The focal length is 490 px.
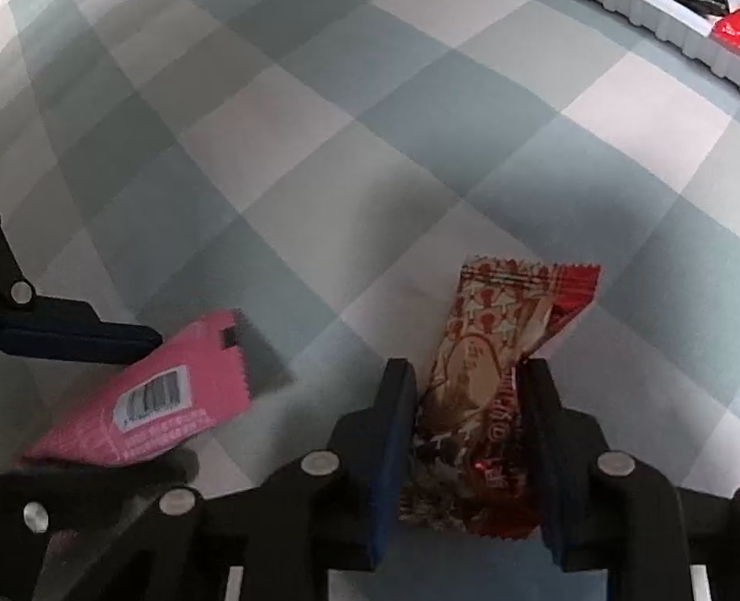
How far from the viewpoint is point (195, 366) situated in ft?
0.407

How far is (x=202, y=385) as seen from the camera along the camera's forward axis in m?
0.121

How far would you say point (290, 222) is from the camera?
0.160 m

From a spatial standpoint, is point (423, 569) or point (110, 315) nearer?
point (423, 569)

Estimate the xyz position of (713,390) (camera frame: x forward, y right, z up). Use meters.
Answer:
(0.114, 0.099, -0.030)

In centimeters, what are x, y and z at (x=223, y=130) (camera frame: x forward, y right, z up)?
(18.2, -6.2, 6.7)

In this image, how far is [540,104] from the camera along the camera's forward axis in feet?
0.526

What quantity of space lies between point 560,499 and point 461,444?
0.035 meters

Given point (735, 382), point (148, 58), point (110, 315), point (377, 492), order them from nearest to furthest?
1. point (377, 492)
2. point (735, 382)
3. point (110, 315)
4. point (148, 58)

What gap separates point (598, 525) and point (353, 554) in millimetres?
40

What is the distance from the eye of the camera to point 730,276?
124 mm

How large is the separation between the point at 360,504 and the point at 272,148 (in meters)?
0.136

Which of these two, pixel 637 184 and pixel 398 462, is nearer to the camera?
pixel 398 462

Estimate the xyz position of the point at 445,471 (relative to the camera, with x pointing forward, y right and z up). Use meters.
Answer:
(0.108, 0.016, -0.041)

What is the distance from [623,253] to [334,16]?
167mm

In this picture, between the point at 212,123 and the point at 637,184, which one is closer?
the point at 637,184

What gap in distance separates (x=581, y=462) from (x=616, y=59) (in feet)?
0.553

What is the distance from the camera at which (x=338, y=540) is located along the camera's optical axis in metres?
0.073

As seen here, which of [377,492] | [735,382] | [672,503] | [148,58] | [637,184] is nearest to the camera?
[672,503]

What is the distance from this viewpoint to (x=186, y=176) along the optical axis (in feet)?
0.582

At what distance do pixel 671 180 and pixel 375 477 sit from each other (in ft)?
0.455

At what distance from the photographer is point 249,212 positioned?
165mm

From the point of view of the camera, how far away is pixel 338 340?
0.469 feet
